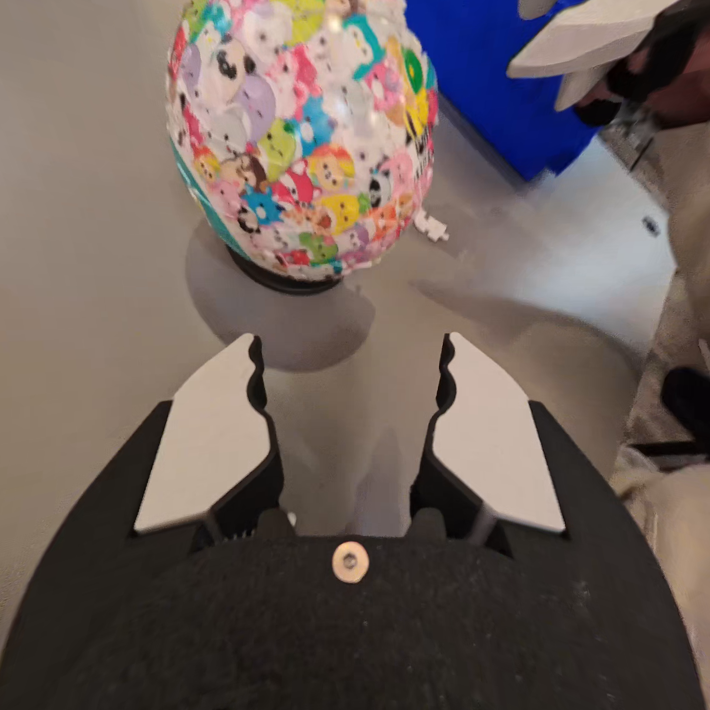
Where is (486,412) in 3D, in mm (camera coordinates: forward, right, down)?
(83, 37, 16)

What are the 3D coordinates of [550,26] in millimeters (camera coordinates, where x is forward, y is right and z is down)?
(136, 89, -150)

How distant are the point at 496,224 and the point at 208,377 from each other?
32.5 centimetres

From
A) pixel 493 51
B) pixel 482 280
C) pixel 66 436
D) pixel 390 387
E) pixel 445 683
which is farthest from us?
pixel 493 51

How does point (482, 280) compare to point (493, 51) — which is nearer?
point (482, 280)

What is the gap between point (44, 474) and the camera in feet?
0.434

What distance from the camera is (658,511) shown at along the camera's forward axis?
0.232 m

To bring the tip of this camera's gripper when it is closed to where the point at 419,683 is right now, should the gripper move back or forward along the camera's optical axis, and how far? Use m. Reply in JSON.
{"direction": "back", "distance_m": 0.106}

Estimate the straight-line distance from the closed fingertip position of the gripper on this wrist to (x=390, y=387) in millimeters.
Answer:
78

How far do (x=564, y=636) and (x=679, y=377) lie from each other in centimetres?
42.4

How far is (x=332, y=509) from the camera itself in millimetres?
170

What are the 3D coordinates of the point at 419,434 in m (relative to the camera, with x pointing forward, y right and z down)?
(0.205, 0.045, 0.055)

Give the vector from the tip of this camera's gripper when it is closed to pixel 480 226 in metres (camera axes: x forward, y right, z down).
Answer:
(0.158, 0.128, -0.120)

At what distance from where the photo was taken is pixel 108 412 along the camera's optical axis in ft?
0.484

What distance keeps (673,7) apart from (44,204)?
0.317 metres

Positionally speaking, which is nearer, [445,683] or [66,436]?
[445,683]

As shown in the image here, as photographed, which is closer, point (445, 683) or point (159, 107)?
point (445, 683)

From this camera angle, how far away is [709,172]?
0.729 feet

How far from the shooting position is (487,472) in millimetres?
67

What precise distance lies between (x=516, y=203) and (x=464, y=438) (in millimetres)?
360

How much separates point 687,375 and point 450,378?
39.8 centimetres

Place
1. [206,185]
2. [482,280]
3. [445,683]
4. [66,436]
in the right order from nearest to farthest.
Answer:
[445,683]
[206,185]
[66,436]
[482,280]

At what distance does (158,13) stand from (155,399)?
31.2 cm

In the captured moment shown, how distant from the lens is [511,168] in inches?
14.07

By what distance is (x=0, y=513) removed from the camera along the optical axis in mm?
124

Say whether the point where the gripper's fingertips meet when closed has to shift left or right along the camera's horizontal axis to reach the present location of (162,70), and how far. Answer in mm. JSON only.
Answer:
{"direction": "left", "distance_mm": 142}

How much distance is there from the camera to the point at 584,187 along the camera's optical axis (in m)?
0.408
